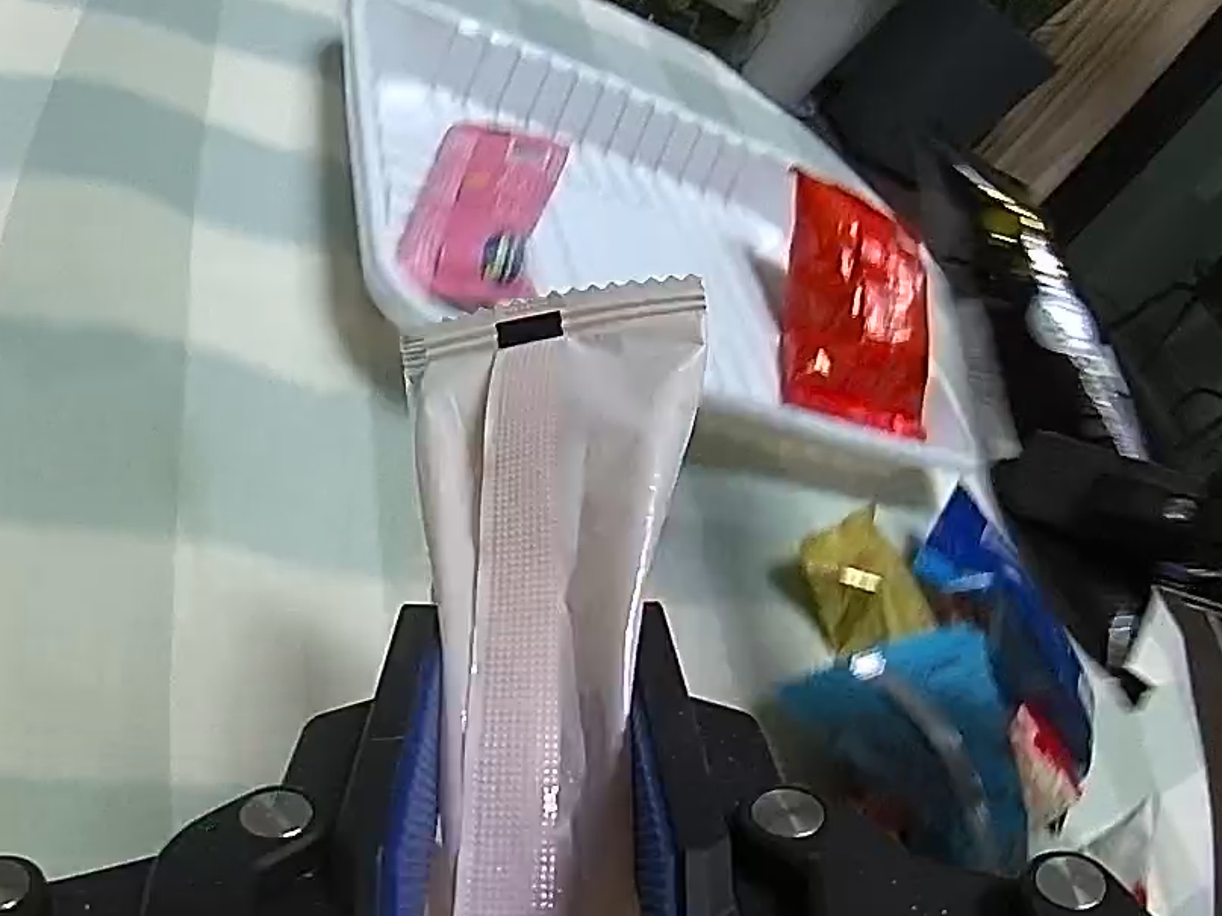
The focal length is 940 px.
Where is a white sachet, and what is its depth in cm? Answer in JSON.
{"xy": [558, 518], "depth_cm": 13.0}
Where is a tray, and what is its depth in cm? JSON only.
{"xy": [679, 140], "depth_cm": 45.0}
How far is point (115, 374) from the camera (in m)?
0.22
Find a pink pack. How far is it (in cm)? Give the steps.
Position in the image: (480, 215)
Opposite edges: (416, 200), (535, 230)
Span in the image = sqrt((535 - 416)**2 + (230 - 200)**2) = 123 px
Real span ~ 4.2 cm
Depth = focal length * real span / span in the image = 940 * 4.2 / 123 = 32.1 cm
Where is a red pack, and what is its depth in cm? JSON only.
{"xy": [860, 306], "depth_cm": 38.5}
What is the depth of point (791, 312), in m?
0.40
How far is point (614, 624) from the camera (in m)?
0.12
